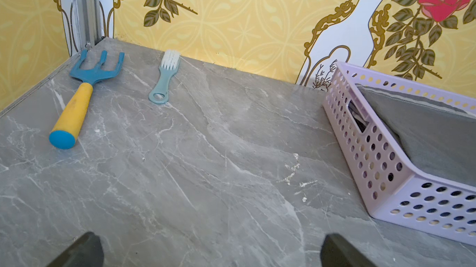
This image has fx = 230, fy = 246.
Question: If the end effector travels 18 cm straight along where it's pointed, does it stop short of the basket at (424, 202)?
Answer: No

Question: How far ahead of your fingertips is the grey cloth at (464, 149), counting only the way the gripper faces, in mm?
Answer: 193 mm

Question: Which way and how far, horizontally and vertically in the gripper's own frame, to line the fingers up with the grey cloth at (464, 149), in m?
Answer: 0.340 m to the right and 0.090 m down

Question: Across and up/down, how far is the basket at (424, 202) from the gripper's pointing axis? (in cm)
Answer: 22.3 cm to the right and 9.6 cm down

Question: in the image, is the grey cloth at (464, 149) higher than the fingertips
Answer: Yes

